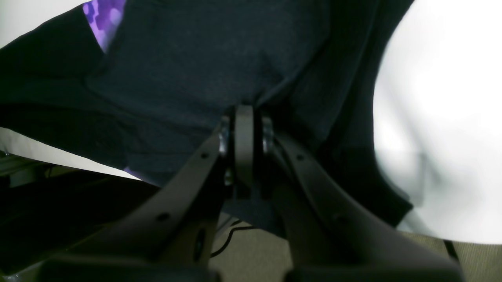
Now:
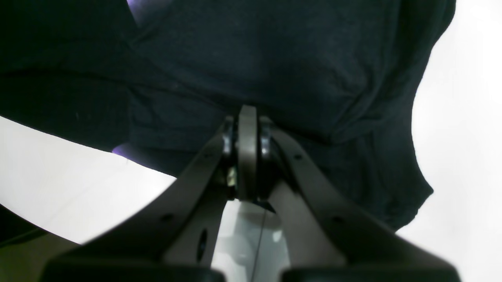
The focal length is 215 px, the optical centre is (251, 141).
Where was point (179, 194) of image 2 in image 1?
on the gripper
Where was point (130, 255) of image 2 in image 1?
on the gripper
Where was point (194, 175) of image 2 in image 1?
on the gripper
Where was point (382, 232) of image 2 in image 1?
on the gripper
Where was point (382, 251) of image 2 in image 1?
on the gripper
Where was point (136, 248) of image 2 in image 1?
on the gripper
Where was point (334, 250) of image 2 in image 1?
on the gripper
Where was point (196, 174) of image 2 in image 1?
on the gripper
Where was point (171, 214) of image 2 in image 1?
on the gripper
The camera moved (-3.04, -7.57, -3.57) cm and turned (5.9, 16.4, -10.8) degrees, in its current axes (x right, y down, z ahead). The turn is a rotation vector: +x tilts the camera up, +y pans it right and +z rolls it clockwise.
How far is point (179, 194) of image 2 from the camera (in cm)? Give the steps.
In image 1: it moves with the camera, so can't triangulate
Estimated depth ≈ 6.6 cm
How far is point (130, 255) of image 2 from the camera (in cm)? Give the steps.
In image 1: it moves with the camera, so can't triangulate
Estimated depth ≈ 4.6 cm
